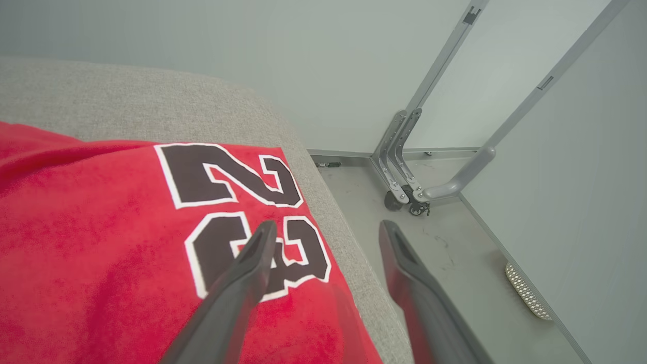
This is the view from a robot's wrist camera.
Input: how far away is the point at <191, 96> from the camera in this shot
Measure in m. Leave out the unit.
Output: 0.239
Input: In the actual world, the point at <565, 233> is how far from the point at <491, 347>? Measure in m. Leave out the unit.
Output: 0.305
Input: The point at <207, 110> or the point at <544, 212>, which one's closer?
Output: point at <207, 110>
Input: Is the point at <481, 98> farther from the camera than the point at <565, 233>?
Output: yes
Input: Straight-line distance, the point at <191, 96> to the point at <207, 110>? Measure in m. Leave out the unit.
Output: 0.025
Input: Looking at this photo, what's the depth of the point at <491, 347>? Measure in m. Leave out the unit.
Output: 0.558
